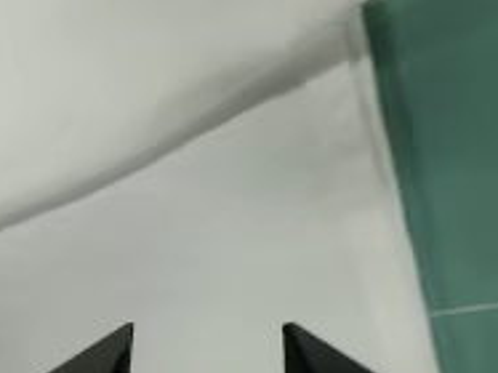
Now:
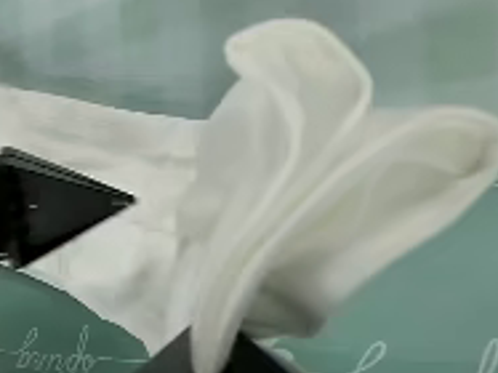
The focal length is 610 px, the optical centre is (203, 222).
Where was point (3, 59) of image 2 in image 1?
out of view
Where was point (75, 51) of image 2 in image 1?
out of view
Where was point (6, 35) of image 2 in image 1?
out of view
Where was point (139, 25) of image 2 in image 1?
out of view
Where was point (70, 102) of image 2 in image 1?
out of view
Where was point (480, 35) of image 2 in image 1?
out of view
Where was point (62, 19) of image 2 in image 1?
out of view
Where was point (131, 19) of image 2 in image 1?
out of view
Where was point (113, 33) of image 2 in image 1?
out of view
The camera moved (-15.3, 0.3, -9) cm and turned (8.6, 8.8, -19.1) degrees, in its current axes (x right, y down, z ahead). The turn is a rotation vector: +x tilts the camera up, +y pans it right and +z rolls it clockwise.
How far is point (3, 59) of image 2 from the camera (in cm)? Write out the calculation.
Same point in image 1: out of view, so can't triangulate
Estimated depth ≈ 57.3 cm
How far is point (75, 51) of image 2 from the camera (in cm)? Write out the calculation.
Same point in image 1: out of view, so can't triangulate
Estimated depth ≈ 52.0 cm
